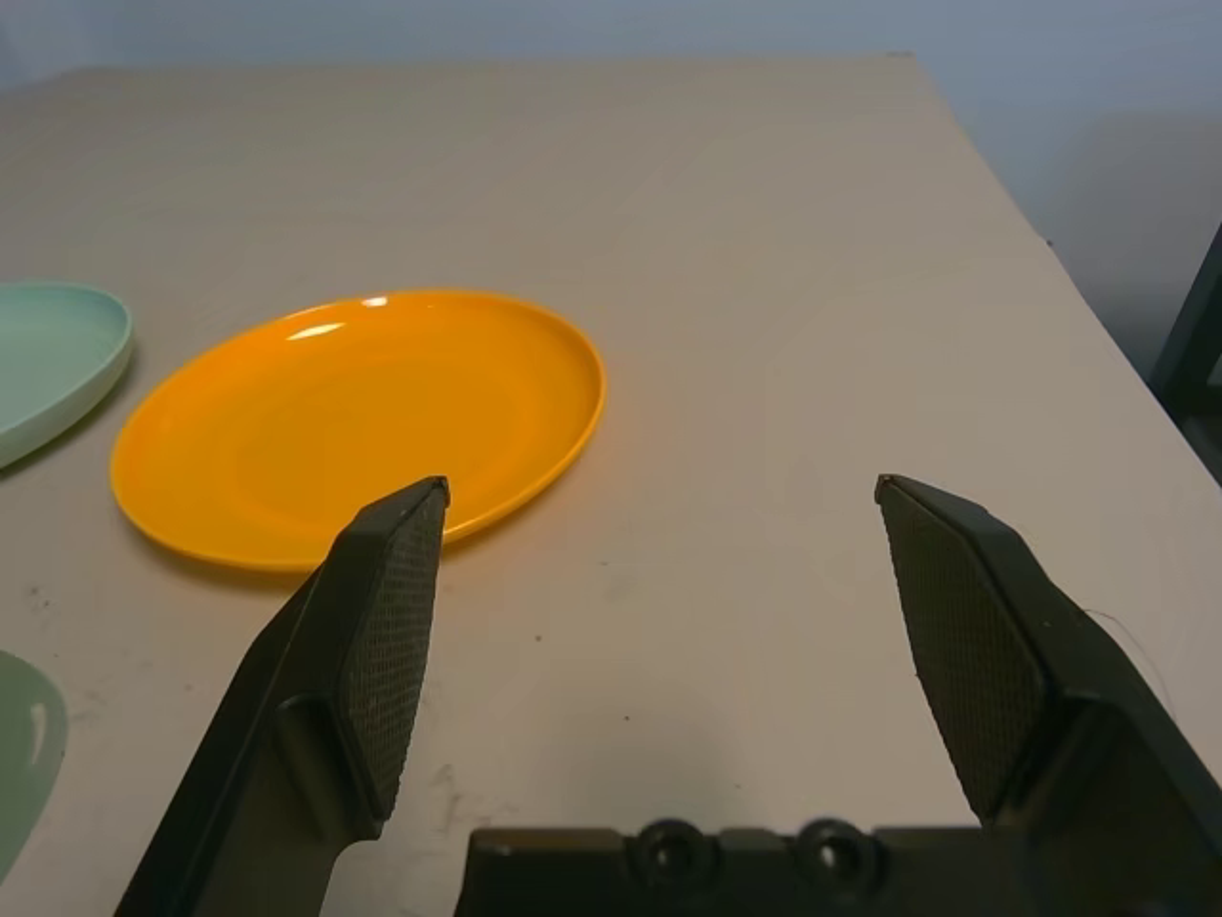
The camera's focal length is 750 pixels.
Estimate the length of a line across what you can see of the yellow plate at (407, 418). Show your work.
Real span ~ 19.0 cm
Edges: (112, 476), (605, 380)
Span in pixels = sqrt((605 - 112)**2 + (476 - 380)**2) = 502 px
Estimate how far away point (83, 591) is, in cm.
25.9
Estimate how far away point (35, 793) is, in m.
0.203
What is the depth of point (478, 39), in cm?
80.0
